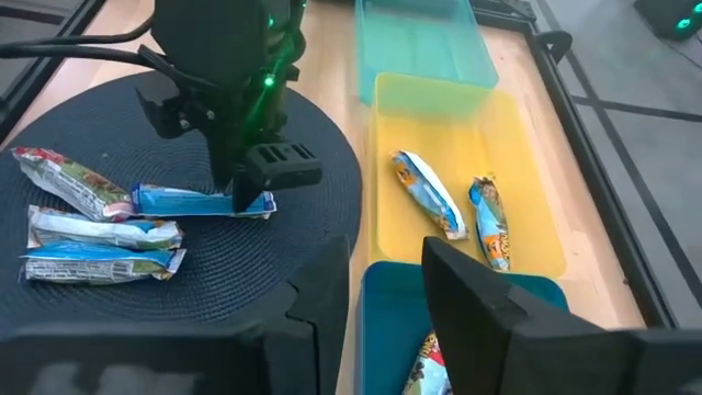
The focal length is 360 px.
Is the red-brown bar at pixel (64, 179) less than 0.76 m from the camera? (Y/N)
Y
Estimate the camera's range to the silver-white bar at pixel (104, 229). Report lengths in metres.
Approx. 0.314 m
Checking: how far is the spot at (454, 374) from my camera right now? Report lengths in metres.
Approx. 0.079 m
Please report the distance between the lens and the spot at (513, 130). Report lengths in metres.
Approx. 0.446 m
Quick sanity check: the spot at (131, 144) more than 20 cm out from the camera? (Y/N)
Y
